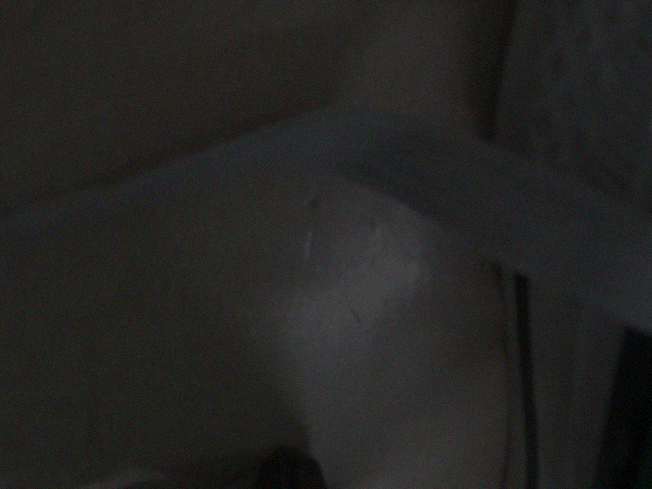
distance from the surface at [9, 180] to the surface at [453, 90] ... 5.8 cm
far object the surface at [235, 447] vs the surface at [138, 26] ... The surface at [235, 447]
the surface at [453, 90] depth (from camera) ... 7.4 cm
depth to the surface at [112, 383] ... 8.4 cm
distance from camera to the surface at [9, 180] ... 6.6 cm
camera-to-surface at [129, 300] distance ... 7.8 cm
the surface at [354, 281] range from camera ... 8.5 cm
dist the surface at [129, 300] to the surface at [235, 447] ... 3.3 cm
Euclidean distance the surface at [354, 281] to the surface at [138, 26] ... 4.6 cm
